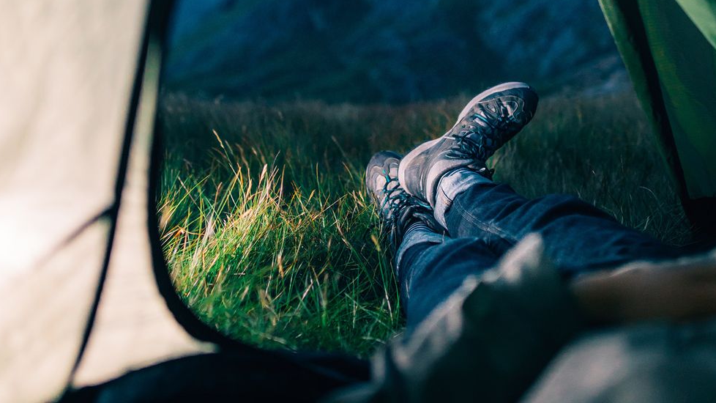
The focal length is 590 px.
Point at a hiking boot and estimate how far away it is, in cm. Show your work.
Position in the image: (469, 138)
Endpoints: (405, 189), (533, 89)
Size in pixels = sqrt((533 - 405)^2 + (189 - 89)^2) = 162 px
True size ≈ 27.0 cm
Depth = focal length * true size / size in pixels = 590 * 27.0 / 162 = 98.3 cm
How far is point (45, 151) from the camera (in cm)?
48.8
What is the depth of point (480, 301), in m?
0.419
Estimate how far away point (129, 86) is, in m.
0.509
